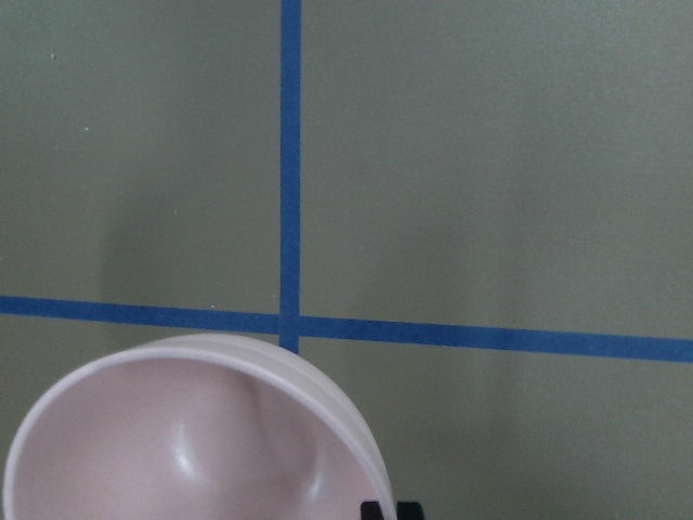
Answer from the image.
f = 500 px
**Question:** Quick one: depth of the surface at (118, 222) in centimetres?
**Answer:** Its depth is about 25.9 centimetres.

**Question:** Does the gap between the lens and the surface at (630, 69) exceed 11 centimetres? (yes/no)
**Answer:** Yes

**Question:** For this image, is the surface at (518, 189) less than 9 centimetres away from the camera? (yes/no)
**Answer:** No

**Question:** Tell me the distance from the camera to the surface at (592, 417). Report lengths in centimetres.
**Answer:** Its depth is about 22.3 centimetres.

**Question:** hey which is further back, the surface at (545, 135) or the surface at (24, 385)
**Answer:** The surface at (24, 385) is further.

**Question:** distance between the surface at (24, 385) and the surface at (118, 222) in centimetres?
**Answer:** Best guess: 10.7 centimetres.

**Question:** Range to the surface at (298, 65) in centimetres?
**Answer:** The camera is 23.9 centimetres from the surface at (298, 65).

